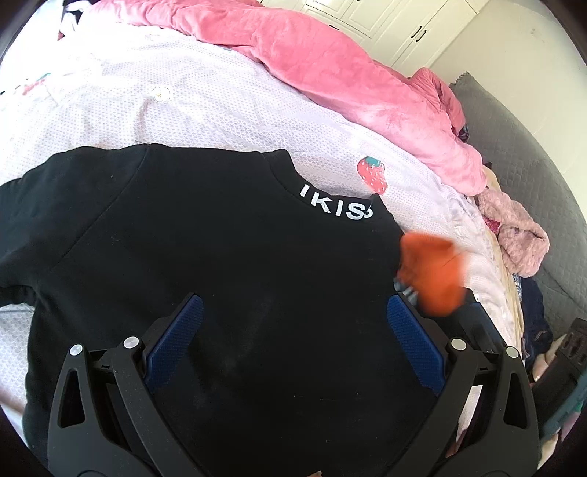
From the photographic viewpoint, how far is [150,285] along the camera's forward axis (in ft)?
0.38

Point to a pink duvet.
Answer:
[330, 66]

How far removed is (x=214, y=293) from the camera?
0.14m

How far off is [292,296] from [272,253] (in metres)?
0.04

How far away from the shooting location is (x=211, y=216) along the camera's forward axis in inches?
6.27

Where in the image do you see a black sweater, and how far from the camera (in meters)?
[219,257], 0.150 meters

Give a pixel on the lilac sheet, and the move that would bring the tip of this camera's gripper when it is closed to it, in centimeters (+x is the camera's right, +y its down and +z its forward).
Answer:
[183, 102], offset (-13.0, -19.0, 8.1)

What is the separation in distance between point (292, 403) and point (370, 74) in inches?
19.50

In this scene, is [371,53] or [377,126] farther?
[371,53]

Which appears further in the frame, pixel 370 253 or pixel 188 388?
pixel 370 253

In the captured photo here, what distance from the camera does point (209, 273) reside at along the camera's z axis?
141mm

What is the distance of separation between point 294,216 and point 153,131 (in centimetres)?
16.8

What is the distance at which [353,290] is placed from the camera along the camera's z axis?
19.0 centimetres

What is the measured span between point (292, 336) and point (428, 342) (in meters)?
0.10

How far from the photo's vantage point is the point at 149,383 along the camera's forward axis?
2.06 inches

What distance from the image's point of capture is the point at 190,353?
0.370 ft

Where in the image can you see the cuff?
(431, 277)

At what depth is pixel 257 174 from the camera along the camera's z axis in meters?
0.19

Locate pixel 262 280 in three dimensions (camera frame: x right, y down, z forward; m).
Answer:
(-0.022, 0.033, 0.158)

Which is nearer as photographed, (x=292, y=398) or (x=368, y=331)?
(x=292, y=398)

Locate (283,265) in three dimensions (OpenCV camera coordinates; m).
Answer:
(-0.007, 0.024, 0.172)
